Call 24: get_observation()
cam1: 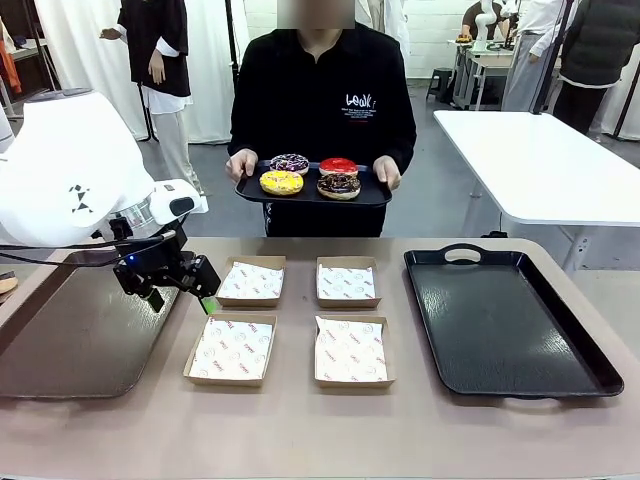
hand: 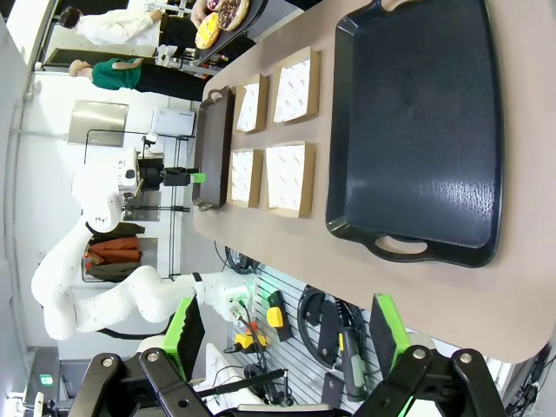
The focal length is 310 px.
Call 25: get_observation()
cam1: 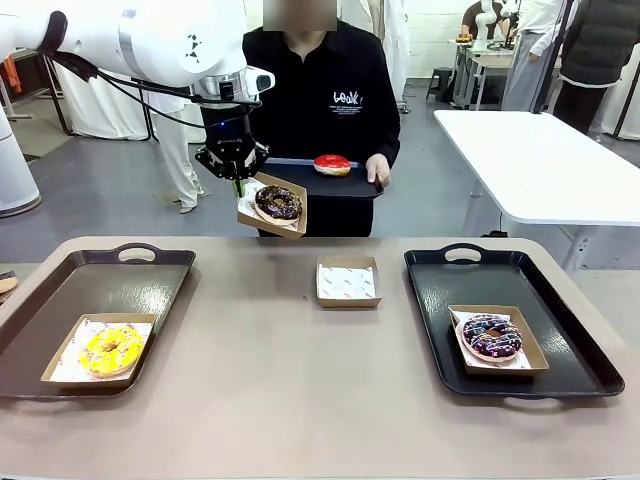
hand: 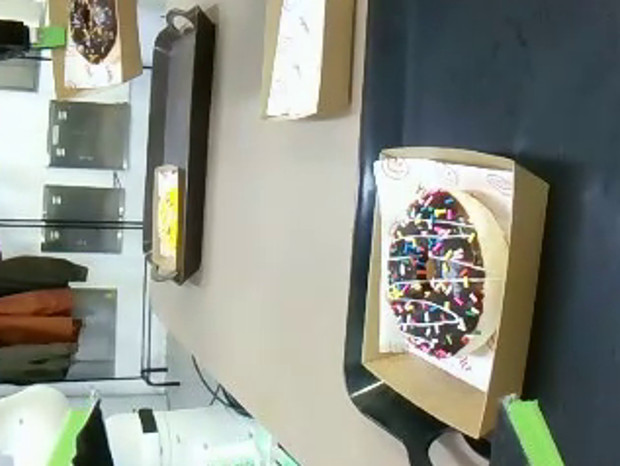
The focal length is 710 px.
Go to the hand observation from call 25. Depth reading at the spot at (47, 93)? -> 3889 mm
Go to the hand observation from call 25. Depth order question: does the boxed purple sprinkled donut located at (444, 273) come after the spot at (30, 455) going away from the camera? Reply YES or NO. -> NO
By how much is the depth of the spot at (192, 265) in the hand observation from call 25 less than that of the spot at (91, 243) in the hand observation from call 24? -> 2464 mm
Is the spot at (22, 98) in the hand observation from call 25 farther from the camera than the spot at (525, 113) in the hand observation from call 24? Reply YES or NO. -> YES
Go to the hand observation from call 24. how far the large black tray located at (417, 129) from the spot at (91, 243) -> 3949 mm
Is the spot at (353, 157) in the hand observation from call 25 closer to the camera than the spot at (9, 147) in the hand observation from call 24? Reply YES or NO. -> YES
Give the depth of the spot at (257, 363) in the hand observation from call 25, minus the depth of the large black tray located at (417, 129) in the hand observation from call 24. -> 364 mm
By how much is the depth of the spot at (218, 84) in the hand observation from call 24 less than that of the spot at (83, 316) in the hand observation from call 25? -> 3109 mm
